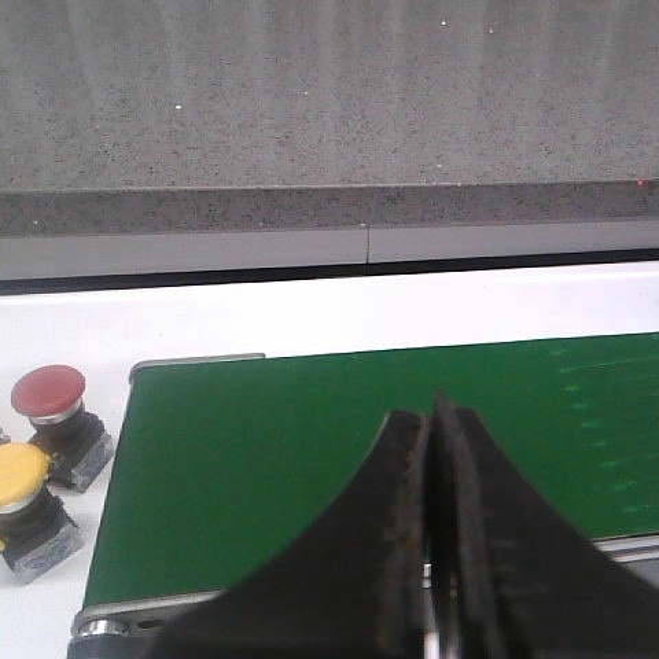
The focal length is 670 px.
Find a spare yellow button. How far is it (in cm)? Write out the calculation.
Pixel: (17, 492)
Opposite edges: (19, 442), (19, 508)
Apparent size = 508 − 442 = 66 px
Actual size ≈ 3.5 cm
Depth = focal length × actual size / apparent size = 670 × 3.5 / 66 = 35.5 cm
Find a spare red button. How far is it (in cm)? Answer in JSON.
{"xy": [51, 413], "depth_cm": 37.8}
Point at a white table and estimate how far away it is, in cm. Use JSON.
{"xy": [402, 309], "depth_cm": 57.7}
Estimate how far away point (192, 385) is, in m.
0.402
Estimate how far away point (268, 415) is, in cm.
38.9
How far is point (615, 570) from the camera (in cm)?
6.8
